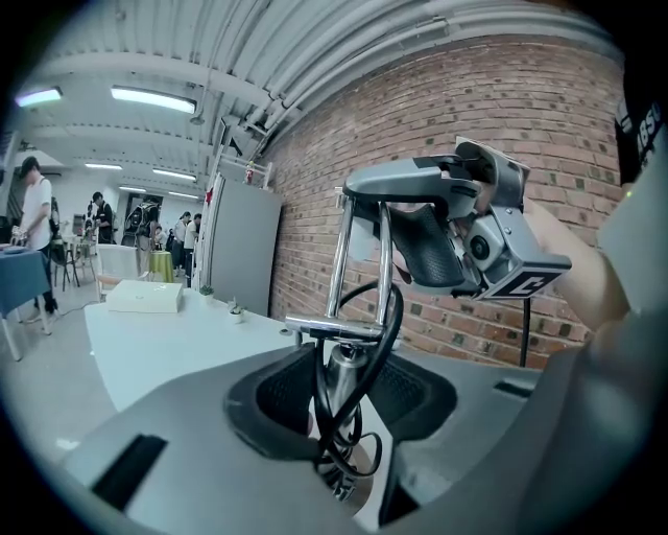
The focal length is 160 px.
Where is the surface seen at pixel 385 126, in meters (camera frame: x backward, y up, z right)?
(-0.675, 0.765, 0.273)

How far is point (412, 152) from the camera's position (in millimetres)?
582

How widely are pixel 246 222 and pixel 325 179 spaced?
0.677m

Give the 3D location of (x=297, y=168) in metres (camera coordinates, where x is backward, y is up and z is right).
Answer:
(-1.284, 0.893, -0.344)

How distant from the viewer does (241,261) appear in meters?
1.138

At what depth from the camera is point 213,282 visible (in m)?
1.009

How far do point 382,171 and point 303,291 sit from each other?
1059 millimetres

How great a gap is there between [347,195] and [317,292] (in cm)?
89.8

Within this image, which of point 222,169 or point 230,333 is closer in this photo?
point 230,333

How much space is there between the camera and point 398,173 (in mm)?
104

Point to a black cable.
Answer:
(388, 335)

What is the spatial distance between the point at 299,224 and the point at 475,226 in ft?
3.954

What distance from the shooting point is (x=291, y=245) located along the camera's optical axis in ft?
4.098

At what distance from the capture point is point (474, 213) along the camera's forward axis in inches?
4.38

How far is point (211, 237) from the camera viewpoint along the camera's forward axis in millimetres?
950

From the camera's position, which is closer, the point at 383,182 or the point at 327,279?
the point at 383,182

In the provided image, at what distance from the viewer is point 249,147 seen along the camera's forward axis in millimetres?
2016

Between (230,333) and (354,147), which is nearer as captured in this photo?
(230,333)
